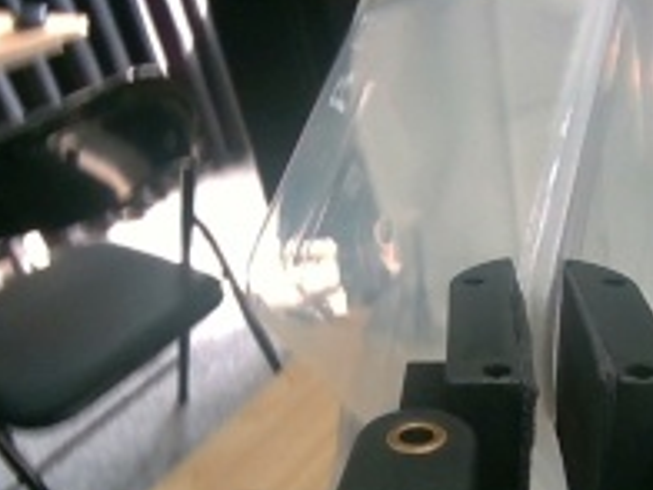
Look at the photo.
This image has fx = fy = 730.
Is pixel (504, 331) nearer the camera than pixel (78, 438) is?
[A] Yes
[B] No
[A] Yes
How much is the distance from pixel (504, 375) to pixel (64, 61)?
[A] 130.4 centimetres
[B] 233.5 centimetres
[B] 233.5 centimetres
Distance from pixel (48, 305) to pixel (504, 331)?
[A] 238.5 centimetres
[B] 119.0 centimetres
[B] 119.0 centimetres
